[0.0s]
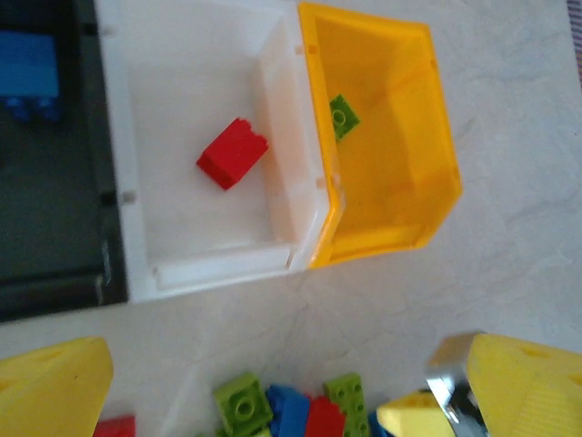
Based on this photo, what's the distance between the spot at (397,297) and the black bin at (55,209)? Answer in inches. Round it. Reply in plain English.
A straight line from the spot at (397,297) to the black bin at (55,209) would be 11 in long.

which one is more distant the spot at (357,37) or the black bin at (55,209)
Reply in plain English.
Of the spot at (357,37) and the black bin at (55,209), the more remote from the camera is the spot at (357,37).

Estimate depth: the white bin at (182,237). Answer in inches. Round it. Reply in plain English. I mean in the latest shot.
The camera sees the white bin at (182,237) at a depth of 10 in.

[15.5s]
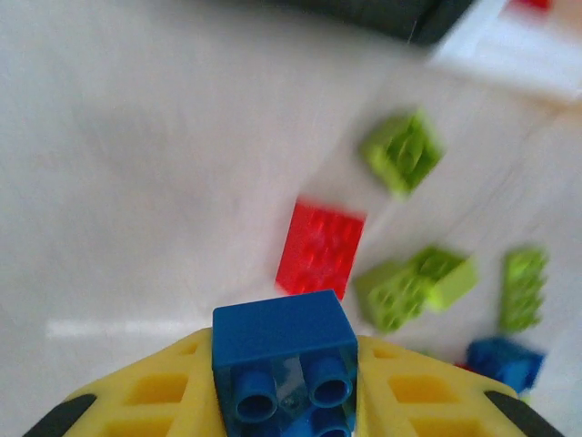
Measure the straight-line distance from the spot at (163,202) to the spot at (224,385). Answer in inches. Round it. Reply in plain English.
The distance from the spot at (163,202) to the spot at (224,385) is 4 in.

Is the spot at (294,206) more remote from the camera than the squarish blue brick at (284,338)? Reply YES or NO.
YES

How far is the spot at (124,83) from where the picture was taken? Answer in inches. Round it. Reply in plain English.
The camera sees the spot at (124,83) at a depth of 6 in.

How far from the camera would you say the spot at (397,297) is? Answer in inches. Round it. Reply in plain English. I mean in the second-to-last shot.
Relative to the camera, the spot at (397,297) sits at a depth of 13 in.

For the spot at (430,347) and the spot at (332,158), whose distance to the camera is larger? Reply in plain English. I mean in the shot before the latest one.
For the spot at (430,347) versus the spot at (332,158), the deeper object is the spot at (430,347).

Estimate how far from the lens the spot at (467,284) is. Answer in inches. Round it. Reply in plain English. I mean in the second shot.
The range from the camera to the spot at (467,284) is 8 in.

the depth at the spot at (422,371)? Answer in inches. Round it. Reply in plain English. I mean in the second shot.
From where the picture was taken, the spot at (422,371) is about 3 in away.

